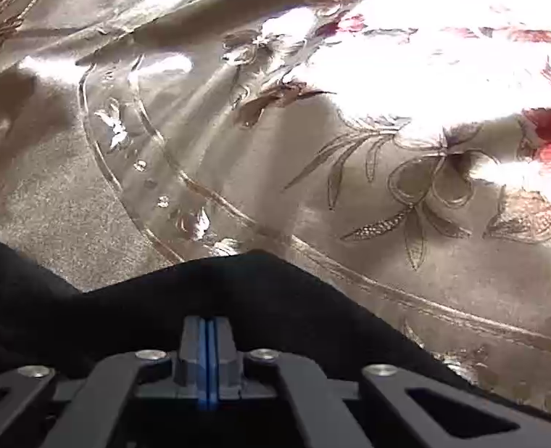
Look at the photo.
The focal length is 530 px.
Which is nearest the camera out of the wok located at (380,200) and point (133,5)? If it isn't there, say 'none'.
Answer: none
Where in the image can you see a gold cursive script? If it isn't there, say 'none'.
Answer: none
